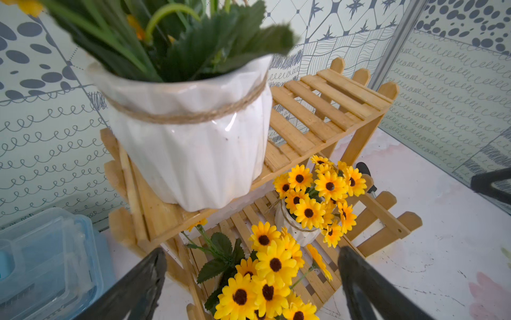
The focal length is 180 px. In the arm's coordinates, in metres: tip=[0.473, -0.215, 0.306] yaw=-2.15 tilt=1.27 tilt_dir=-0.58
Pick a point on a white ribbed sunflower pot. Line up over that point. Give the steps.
White ribbed sunflower pot: pixel (304, 236)
Spot straight below the gripper: (250, 299)
Offset right in the image ≈ 0.093 m
Offset up in the image ≈ 0.098 m
Image right, in the arm's axes = (cos(yaw), sin(yaw)) = (cos(-2.15), sin(-2.15)) = (-0.547, -0.837)
Image up, in the arm's axes = (-sin(yaw), cos(yaw)) = (0.837, -0.547)
Move = offset right × image right + offset up × image up = 0.093 × (-0.547, -0.837) + 0.098 × (0.837, -0.547) = (0.031, -0.131) m
New position = tip + move = (0.473, -0.215) + (0.031, -0.131) = (0.504, -0.346) m
Length of the move = √(0.031² + (-0.131)²) = 0.135 m
Lined up before moving (within 0.02 m)? 0.135 ≥ 0.02, so no
